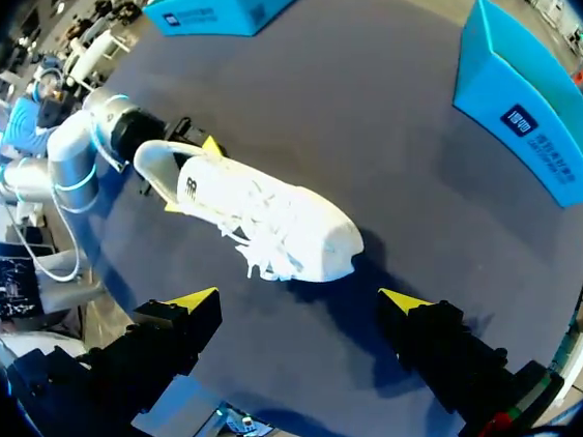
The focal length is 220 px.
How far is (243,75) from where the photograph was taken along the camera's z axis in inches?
12.75

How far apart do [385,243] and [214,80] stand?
405 mm

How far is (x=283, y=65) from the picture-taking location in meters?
0.311

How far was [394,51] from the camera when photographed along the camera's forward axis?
0.910ft

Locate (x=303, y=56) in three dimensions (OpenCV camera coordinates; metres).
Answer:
(0.019, -0.285, 0.306)

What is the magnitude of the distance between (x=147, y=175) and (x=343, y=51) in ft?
1.209

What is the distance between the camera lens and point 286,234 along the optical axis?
208 mm

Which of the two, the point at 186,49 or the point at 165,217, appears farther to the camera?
the point at 186,49

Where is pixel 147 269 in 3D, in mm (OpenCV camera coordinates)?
(-262, 94, 327)

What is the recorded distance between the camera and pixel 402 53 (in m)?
0.274

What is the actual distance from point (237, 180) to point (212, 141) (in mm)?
117

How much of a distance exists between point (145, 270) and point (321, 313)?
1.032ft

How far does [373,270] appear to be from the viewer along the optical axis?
0.262 m

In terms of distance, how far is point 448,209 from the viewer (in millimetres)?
247

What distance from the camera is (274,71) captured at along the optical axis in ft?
1.026

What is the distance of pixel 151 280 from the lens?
0.323 metres

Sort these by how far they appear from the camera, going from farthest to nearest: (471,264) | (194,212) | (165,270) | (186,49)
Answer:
(186,49) > (165,270) > (471,264) > (194,212)

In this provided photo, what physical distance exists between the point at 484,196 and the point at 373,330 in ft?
0.859

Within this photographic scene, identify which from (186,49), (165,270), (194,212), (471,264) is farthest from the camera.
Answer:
(186,49)

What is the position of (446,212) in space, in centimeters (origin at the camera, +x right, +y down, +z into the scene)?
(21.5, -0.7, 24.7)

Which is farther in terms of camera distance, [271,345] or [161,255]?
[161,255]

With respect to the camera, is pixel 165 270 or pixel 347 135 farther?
pixel 165 270

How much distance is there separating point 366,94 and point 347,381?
17.19 inches
